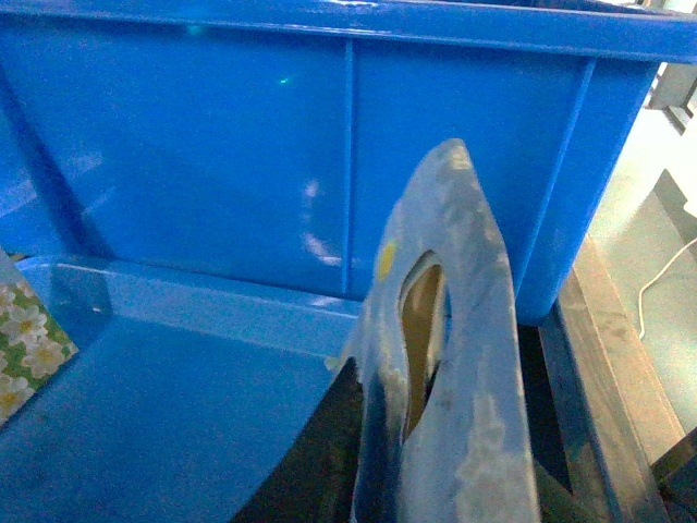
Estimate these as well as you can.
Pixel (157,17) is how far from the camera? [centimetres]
18.4 centimetres
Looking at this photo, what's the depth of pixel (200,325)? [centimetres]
28.3 centimetres
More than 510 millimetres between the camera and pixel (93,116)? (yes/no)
No
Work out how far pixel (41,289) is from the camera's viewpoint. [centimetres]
29.1 centimetres
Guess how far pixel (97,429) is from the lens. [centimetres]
23.0 centimetres
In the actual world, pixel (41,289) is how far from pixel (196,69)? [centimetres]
19.5 centimetres
